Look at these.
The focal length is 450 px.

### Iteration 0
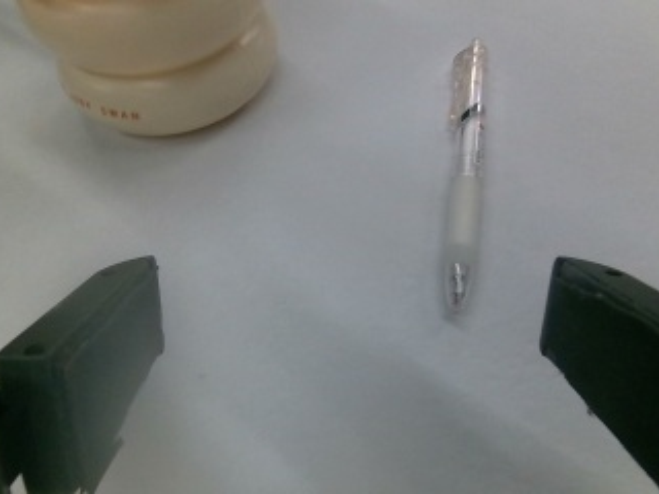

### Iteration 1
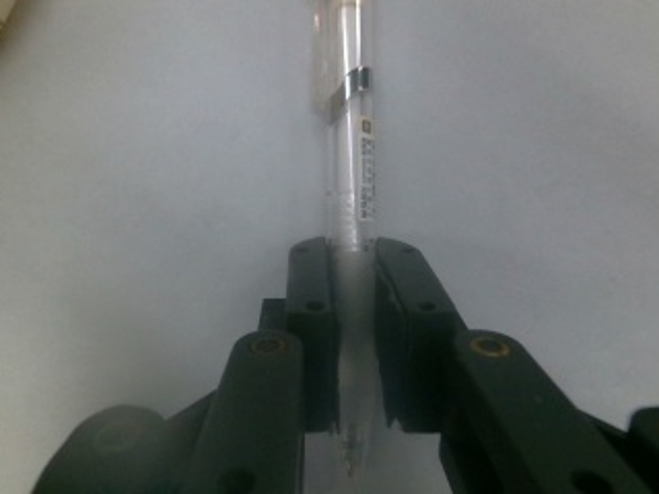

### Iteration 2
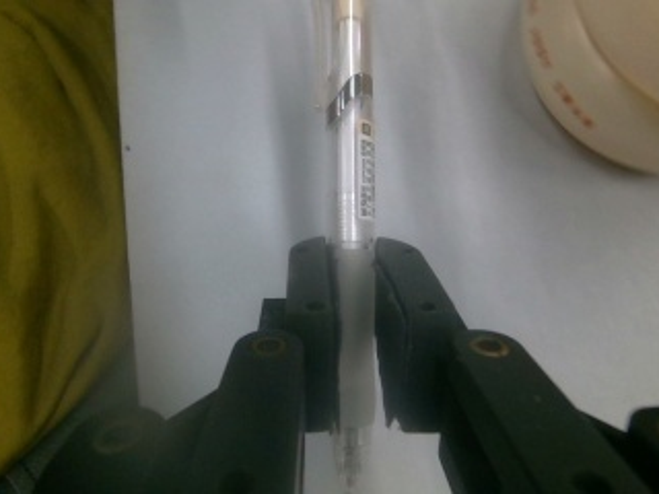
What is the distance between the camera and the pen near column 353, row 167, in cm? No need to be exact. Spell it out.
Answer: Nine centimetres
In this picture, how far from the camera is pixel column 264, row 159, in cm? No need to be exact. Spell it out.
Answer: Sixteen centimetres
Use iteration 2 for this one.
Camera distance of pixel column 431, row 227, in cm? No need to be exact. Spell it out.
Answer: Sixteen centimetres
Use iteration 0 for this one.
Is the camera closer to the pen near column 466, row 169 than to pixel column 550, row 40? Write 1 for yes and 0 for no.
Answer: 1
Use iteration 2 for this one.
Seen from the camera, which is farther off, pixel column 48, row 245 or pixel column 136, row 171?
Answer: Pixel column 48, row 245
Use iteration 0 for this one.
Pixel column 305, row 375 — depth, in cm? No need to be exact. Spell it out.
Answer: Fourteen centimetres
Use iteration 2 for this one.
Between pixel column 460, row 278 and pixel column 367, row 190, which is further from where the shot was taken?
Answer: Pixel column 460, row 278
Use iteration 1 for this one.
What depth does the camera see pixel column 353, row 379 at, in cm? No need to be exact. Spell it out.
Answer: Nine centimetres
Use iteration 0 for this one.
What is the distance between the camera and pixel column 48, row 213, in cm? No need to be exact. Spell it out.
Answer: Eighteen centimetres
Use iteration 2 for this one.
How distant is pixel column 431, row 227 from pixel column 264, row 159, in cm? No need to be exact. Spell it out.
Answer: Six centimetres
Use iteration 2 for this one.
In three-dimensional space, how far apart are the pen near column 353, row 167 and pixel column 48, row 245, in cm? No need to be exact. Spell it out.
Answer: Twenty centimetres
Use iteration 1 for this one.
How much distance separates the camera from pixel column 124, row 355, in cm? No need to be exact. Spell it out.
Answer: Eleven centimetres
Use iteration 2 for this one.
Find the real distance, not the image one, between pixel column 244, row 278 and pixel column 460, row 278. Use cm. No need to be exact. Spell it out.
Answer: Seven centimetres
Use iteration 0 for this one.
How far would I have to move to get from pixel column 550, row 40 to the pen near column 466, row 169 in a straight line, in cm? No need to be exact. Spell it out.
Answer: Eleven centimetres
